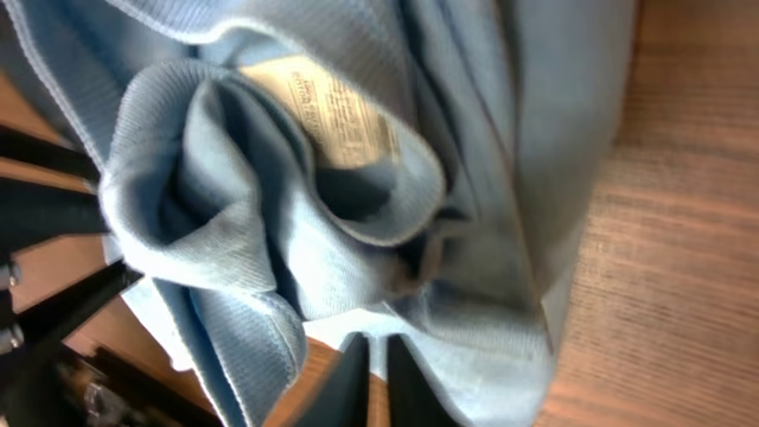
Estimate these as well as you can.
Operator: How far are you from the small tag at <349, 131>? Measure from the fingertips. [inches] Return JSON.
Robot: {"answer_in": 2.1}
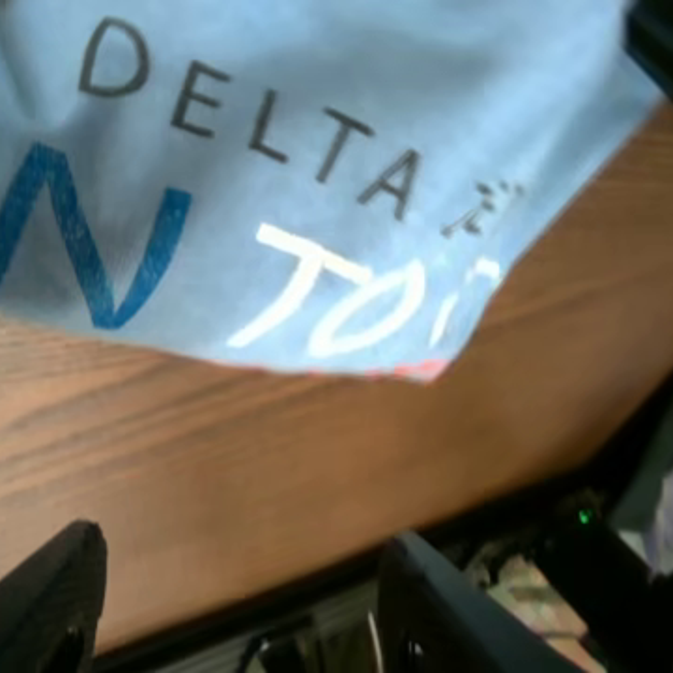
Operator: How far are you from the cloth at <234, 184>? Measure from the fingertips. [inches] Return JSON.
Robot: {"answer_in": 2.6}
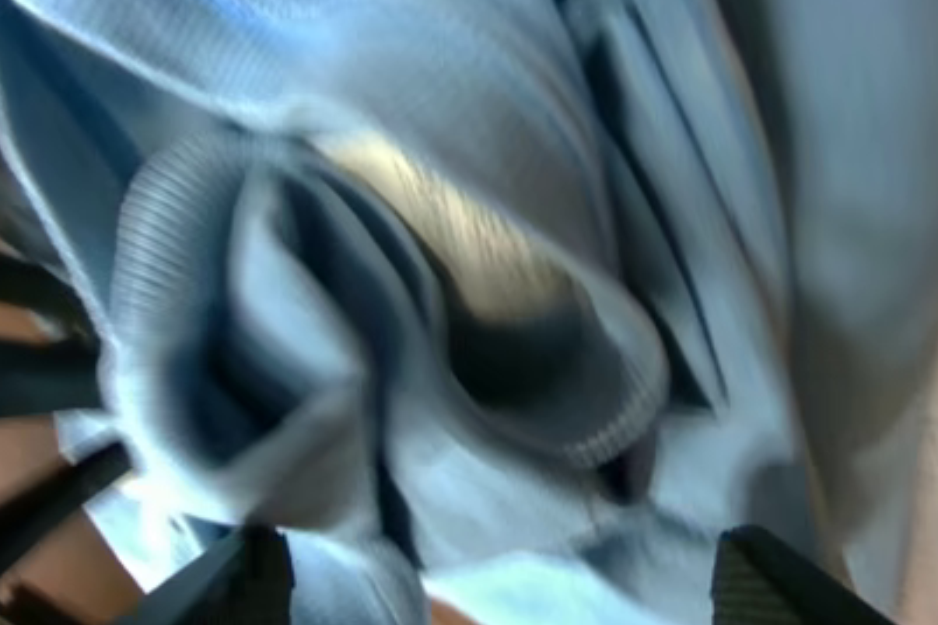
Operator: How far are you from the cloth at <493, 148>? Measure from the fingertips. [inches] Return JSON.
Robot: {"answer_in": 2.1}
